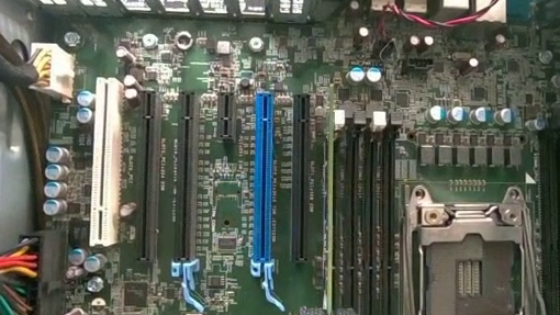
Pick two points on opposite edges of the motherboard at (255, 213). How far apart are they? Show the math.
Real size ≈ 28.3 cm
Edges: (49, 219), (559, 205)
Apparent size = sqrt((559 - 49)^2 + (219 - 205)^2) = 510 px
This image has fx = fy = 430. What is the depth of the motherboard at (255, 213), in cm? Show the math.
Distance from the camera = focal length * real size / apparent size = 430 * 28.3 / 510 = 23.9 cm
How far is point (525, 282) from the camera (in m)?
0.24
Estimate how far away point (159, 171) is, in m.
0.23
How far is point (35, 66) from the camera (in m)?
0.20
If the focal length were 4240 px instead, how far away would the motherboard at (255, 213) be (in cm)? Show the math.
Distance from the camera = focal length * real size / apparent size = 4240 * 28.3 / 510 = 235.3 cm
